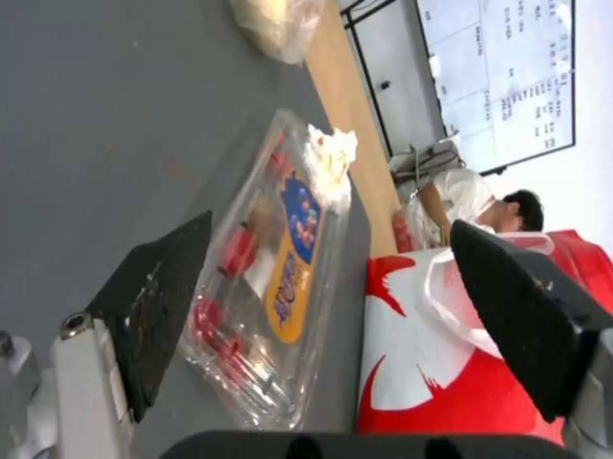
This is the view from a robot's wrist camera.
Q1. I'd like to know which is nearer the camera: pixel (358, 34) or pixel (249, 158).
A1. pixel (249, 158)

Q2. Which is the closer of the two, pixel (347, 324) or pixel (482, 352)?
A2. pixel (482, 352)

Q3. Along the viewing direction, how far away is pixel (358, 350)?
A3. 45 centimetres

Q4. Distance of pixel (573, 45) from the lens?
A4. 279 centimetres

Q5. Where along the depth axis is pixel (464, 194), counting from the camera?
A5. 220 centimetres

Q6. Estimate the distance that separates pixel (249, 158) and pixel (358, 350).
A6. 27 centimetres

